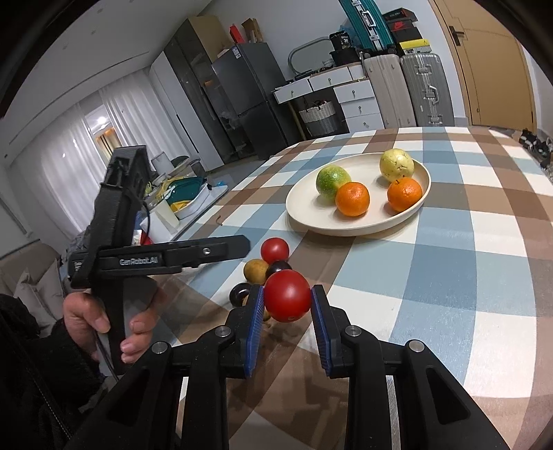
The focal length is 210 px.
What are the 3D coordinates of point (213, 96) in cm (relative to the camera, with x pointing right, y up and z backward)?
(-98.4, 192.3, -223.6)

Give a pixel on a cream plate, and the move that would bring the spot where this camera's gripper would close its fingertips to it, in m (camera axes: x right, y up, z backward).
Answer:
(304, 204), offset (0.025, 0.088, -0.175)

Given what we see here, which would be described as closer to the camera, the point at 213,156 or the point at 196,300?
the point at 196,300

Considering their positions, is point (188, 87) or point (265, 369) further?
point (188, 87)

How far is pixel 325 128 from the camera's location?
1843mm

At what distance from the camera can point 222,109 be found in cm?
236.7

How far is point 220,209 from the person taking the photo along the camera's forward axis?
0.450 meters

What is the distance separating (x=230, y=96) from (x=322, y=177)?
2.483m

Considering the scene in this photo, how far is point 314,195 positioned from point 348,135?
1.104 feet

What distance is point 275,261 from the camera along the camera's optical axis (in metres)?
0.213

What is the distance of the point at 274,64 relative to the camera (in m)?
1.852

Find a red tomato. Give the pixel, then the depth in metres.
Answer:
(274, 250), 0.221 metres

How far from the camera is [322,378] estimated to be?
12.5cm

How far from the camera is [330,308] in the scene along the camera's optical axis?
0.325 ft

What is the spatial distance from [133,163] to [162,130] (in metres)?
3.772

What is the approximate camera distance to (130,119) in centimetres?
231.9

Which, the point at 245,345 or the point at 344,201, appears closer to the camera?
the point at 245,345

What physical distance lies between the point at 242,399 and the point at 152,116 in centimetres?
398.2

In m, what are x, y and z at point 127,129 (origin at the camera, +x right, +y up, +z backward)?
(-2.567, 1.771, -2.345)
